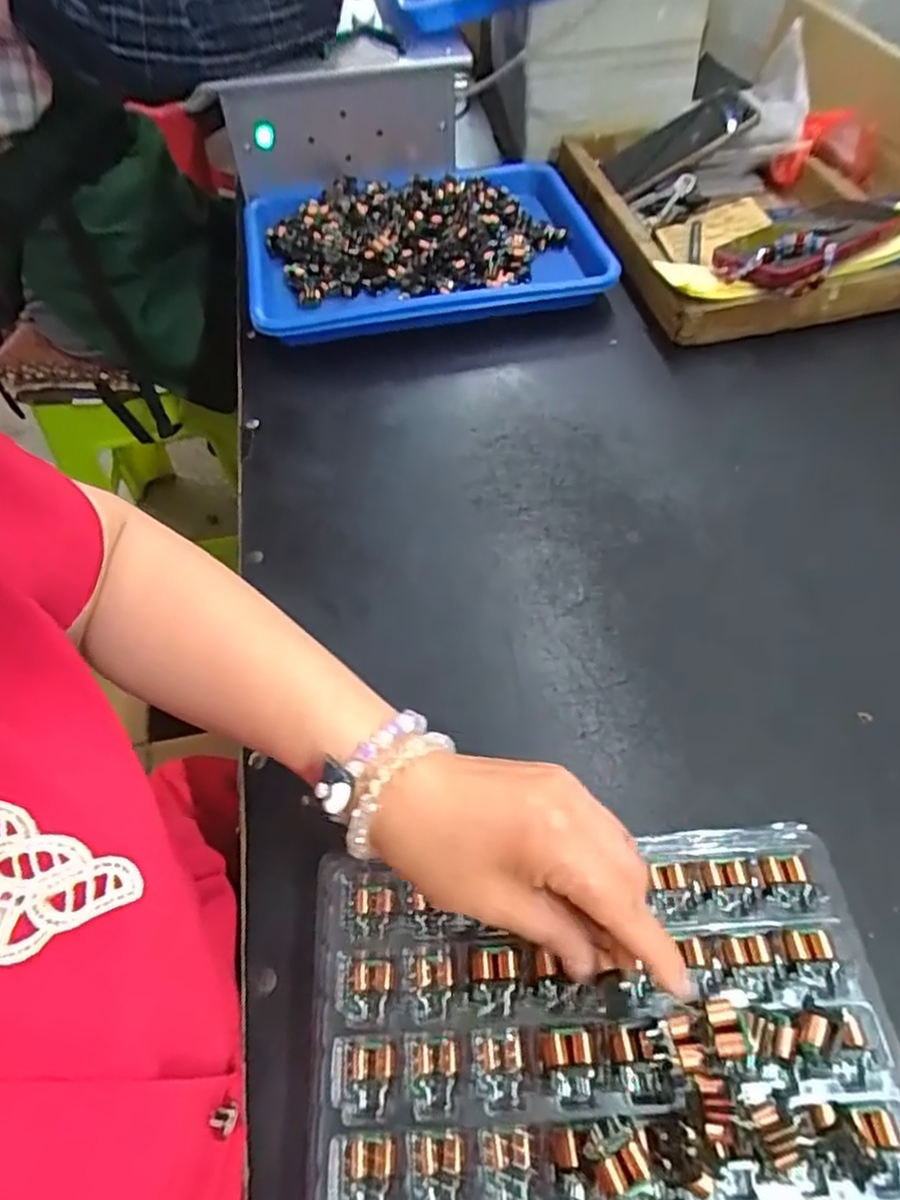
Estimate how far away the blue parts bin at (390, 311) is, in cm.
66.1
